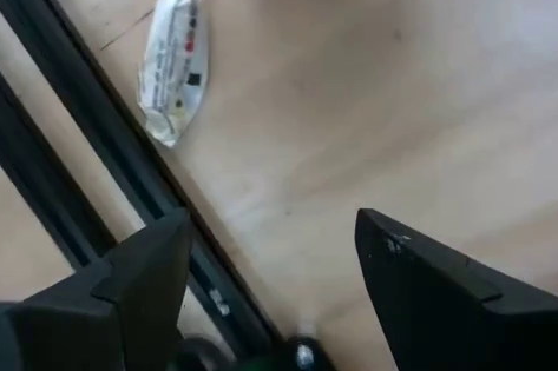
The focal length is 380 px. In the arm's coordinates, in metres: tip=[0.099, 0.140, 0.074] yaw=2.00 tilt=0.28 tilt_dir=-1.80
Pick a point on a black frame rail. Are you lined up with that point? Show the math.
Black frame rail: pixel (69, 74)
Going straight down, the gripper lands at: (302, 169)
Gap right in the image ~ -0.119 m
Gap up in the image ~ 0.048 m
Image right, in the arm's axes = (cos(yaw), sin(yaw)) = (cos(2.00), sin(2.00)) = (-0.416, 0.909)
Image up, in the arm's axes = (-sin(yaw), cos(yaw)) = (-0.909, -0.416)
Move = gap right * image right + gap up * image up = -0.119 * (-0.416, 0.909) + 0.048 * (-0.909, -0.416) = (0.006, -0.128) m
Target = tip + move = (0.099, 0.140) + (0.006, -0.128) = (0.105, 0.012) m
Length of the move = sqrt(0.006**2 + (-0.128)**2) = 0.128 m
Lined up (within 0.02 m)? 0.128 >= 0.02, so no
